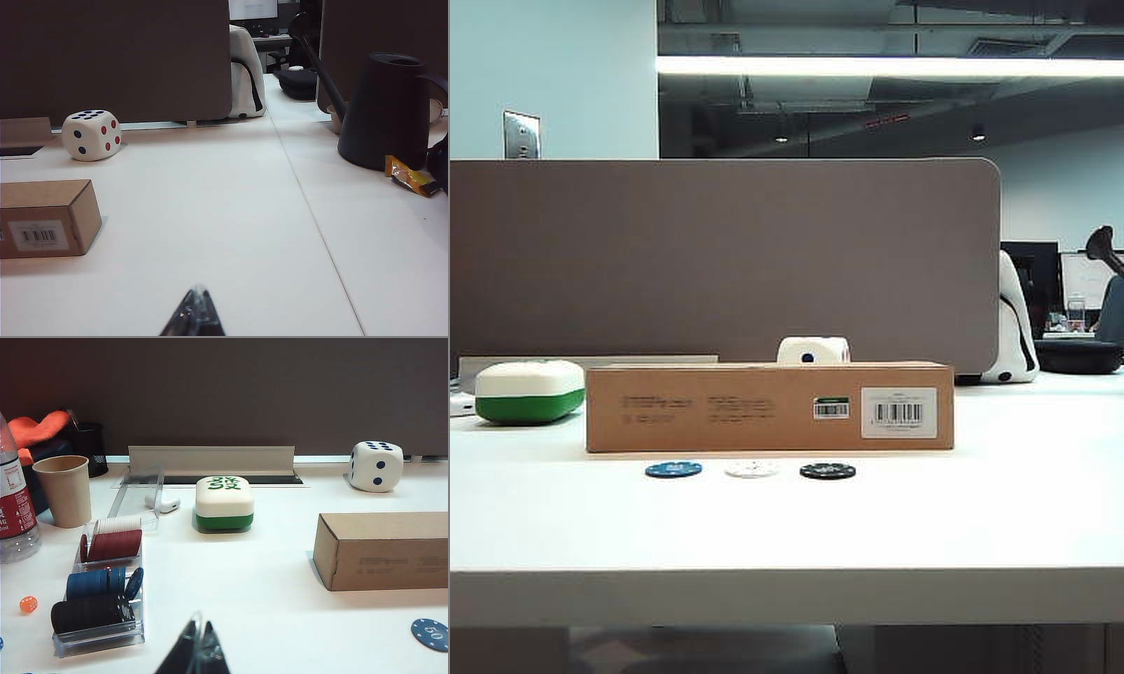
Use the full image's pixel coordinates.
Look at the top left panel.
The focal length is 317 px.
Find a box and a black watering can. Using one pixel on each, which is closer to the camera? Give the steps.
Box: pixel (45, 217), depth ≈ 34.5 cm
Black watering can: pixel (387, 111), depth ≈ 49.0 cm
Compare the depths: 34.5 < 49.0
Closer to the camera: box
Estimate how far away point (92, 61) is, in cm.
69.5
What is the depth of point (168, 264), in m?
0.346
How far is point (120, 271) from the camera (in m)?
0.340
